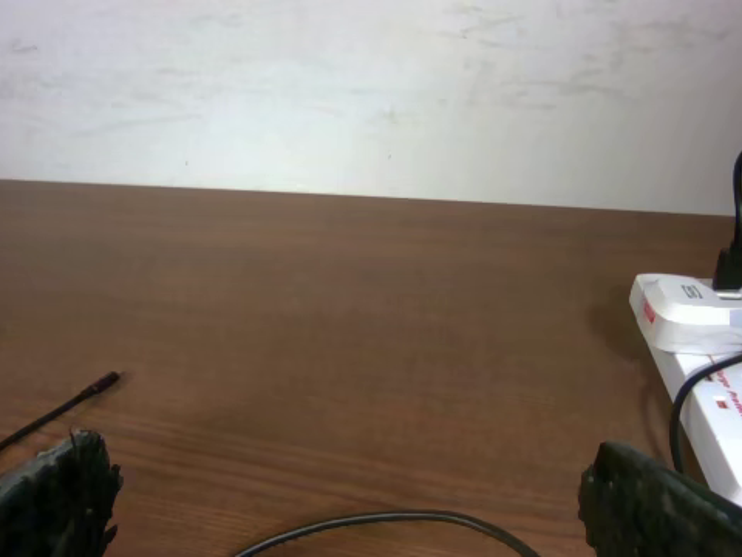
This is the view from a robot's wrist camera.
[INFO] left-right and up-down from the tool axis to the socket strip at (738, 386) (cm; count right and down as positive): 23, 11
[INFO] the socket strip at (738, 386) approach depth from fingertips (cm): 17
